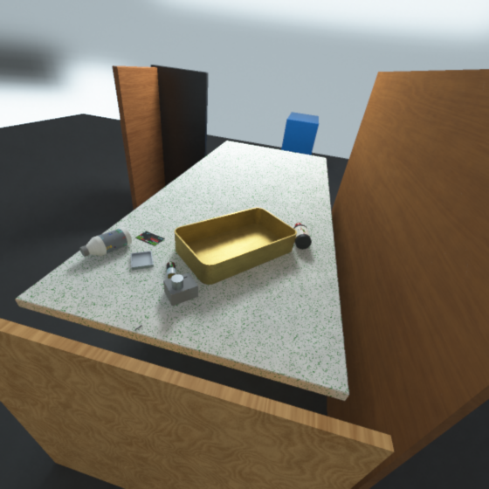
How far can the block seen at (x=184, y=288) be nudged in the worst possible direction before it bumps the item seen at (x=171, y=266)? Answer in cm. 3.1
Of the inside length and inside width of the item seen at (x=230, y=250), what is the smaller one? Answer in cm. 21.0
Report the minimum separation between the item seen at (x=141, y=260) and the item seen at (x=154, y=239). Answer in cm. 4.0
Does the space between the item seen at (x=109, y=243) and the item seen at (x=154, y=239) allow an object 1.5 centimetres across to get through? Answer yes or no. yes
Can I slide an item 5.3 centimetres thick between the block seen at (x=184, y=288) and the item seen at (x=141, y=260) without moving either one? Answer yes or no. yes
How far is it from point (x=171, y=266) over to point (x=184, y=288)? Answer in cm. 11.3
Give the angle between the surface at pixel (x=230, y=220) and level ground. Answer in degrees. 90
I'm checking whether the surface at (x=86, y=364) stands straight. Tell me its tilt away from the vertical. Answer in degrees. 0
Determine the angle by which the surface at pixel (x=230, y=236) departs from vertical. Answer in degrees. 89
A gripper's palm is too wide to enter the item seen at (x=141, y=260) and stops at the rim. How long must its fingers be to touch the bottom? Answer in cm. 0.8
